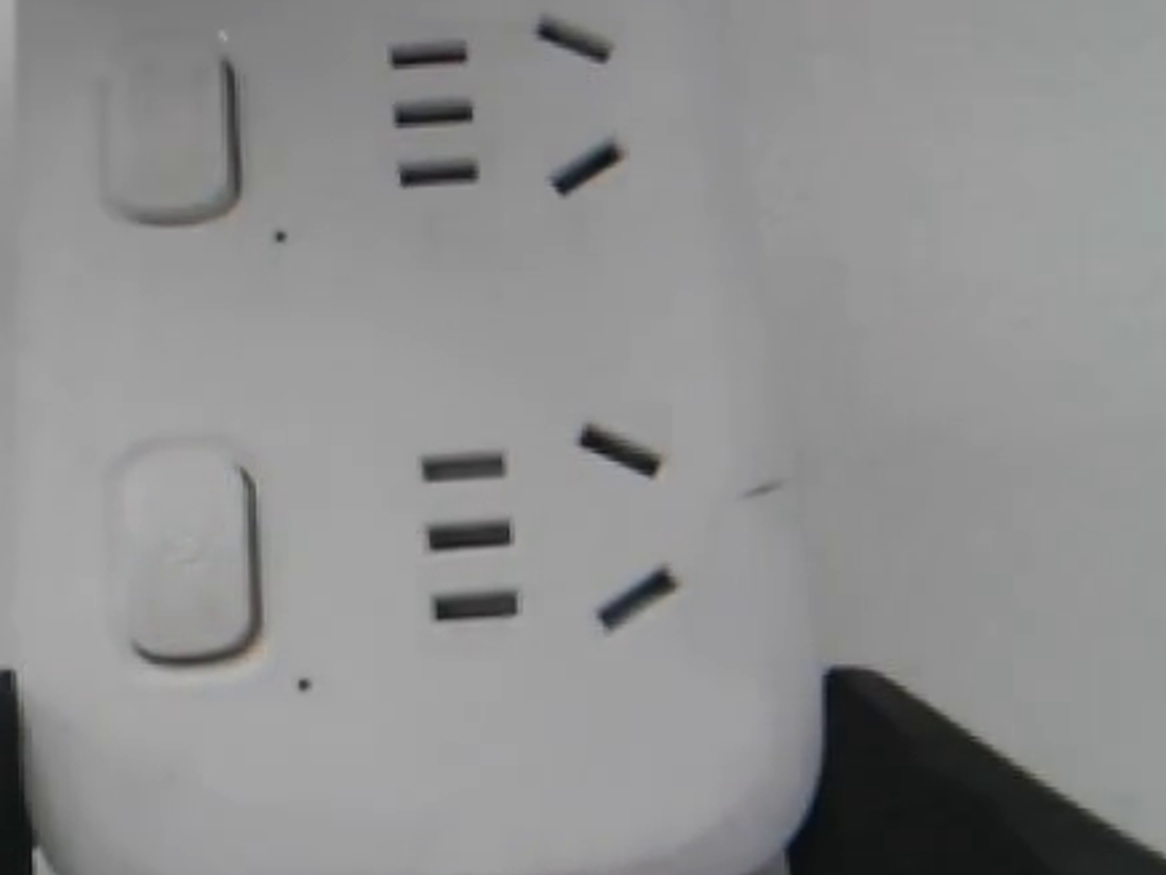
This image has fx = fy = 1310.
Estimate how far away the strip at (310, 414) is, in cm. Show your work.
True size: about 6.8 cm
Edge pixels: (20, 414), (775, 414)
Apparent size = 775 - 20 = 755 px
Depth = focal length * true size / apparent size = 1310 * 6.8 / 755 = 11.8 cm
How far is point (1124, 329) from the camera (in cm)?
15.1
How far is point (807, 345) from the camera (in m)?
0.150
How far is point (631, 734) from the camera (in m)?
0.109
